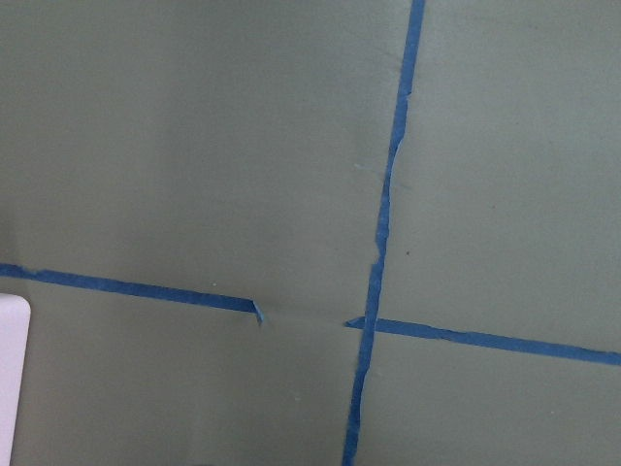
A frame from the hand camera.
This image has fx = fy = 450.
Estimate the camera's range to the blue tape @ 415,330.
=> I'd estimate 34.1 cm.
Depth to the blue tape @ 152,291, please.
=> It's roughly 34.6 cm from the lens.
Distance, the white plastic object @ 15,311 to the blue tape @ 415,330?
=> 29.5 cm
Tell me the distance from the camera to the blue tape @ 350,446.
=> That's 33.9 cm.
